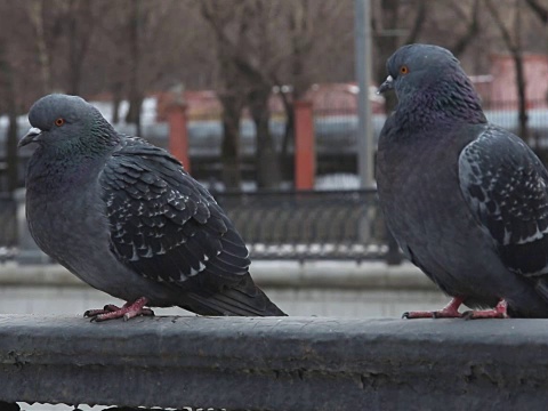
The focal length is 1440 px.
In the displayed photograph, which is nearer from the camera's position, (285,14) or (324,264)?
(324,264)

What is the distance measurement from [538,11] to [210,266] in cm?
2358

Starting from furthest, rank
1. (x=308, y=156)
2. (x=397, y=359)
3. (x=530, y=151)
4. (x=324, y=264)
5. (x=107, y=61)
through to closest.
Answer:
(x=107, y=61)
(x=308, y=156)
(x=324, y=264)
(x=530, y=151)
(x=397, y=359)

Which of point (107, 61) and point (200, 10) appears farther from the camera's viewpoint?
point (107, 61)

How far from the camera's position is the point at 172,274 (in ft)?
14.0

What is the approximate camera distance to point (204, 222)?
4.35 metres

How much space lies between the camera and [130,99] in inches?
1351

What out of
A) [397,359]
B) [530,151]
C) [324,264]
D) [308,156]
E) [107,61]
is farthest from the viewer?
[107,61]

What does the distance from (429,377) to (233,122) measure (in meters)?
29.1

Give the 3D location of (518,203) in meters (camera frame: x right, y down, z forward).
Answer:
(0.67, 0.00, 3.92)

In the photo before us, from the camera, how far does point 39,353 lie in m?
3.00

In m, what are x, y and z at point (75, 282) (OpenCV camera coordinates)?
(-2.52, 0.98, 18.32)

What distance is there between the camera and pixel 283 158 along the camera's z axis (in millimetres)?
32750

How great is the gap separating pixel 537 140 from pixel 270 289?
1498 cm

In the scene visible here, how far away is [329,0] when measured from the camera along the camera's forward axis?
113 ft

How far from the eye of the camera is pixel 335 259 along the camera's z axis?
17.8 m

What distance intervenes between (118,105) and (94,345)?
33598mm

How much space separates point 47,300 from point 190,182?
14723 mm

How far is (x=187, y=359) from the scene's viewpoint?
2820 mm

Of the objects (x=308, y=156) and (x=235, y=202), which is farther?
(x=308, y=156)

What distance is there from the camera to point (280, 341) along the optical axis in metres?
2.70

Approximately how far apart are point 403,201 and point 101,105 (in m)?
40.6

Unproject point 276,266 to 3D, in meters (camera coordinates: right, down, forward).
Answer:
(0.04, 0.75, 17.72)
